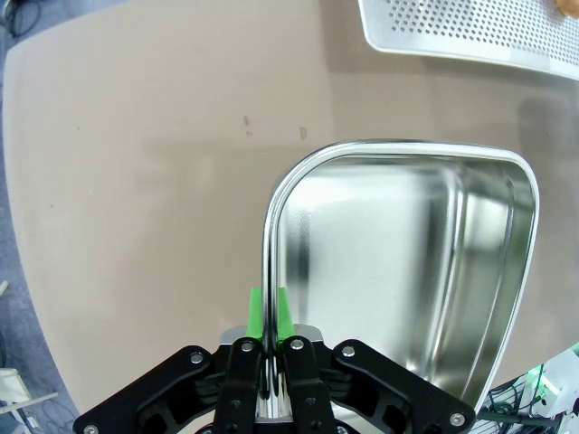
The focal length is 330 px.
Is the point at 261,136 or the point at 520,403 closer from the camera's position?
the point at 261,136

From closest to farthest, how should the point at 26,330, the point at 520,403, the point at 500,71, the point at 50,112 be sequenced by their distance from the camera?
the point at 50,112, the point at 500,71, the point at 520,403, the point at 26,330

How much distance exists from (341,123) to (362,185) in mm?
144

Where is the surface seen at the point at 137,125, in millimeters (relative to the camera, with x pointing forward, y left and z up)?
(311, 152, 103)

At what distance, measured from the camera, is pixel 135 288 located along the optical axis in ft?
1.117

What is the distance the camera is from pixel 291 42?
0.306 meters

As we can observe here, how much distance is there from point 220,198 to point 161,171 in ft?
0.225

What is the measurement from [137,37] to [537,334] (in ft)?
2.279

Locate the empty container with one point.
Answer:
(470, 235)

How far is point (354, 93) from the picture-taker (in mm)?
318

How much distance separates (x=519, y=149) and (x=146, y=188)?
0.453 metres

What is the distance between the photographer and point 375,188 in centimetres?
20.4

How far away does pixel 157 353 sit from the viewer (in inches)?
13.99

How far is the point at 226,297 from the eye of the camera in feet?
1.141

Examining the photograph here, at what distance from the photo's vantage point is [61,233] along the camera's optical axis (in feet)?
1.063

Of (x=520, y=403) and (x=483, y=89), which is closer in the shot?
(x=483, y=89)

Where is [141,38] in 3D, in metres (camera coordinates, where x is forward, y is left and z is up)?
(0.295, 0.153, 0.202)

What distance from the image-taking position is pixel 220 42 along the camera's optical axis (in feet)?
0.989
